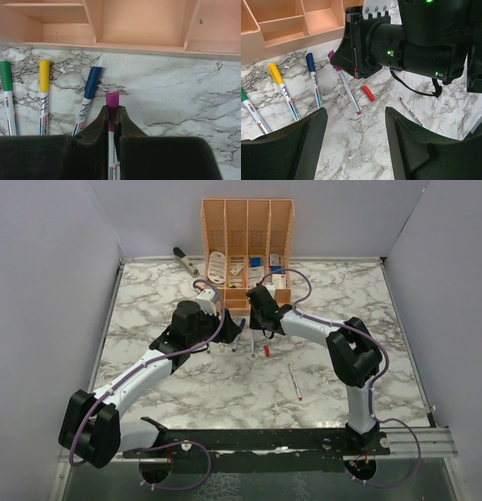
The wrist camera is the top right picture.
**Which sits in front relative to the camera, point (366, 24) or the uncapped pen at pixel (410, 112)?
1. the uncapped pen at pixel (410, 112)
2. point (366, 24)**
2

**Is it the case that point (279, 10) is closer to the camera than the red cap at pixel (368, 93)?
1. No
2. Yes**
2

**Of the two, point (395, 36) and point (304, 12), which is closest to the camera?
1. point (395, 36)
2. point (304, 12)**
1

**dist point (304, 12) to the red cap at pixel (368, 93)?
1. 20.2 centimeters
2. 11.2 centimeters
3. 36.3 centimeters**
1

**How far does the camera sit from point (427, 140)?
1. 20.8 centimeters
2. 14.2 centimeters
3. 6.7 centimeters
4. 9.7 centimeters**
3

**What's the distance from my viewpoint to point (343, 170)?
1. 14.6 centimeters
2. 28.7 centimeters
3. 56.6 centimeters**
2

**How far does the camera sit from point (361, 71)?
1. 13.5 centimeters
2. 20.9 centimeters
3. 5.7 centimeters
4. 8.8 centimeters**
2

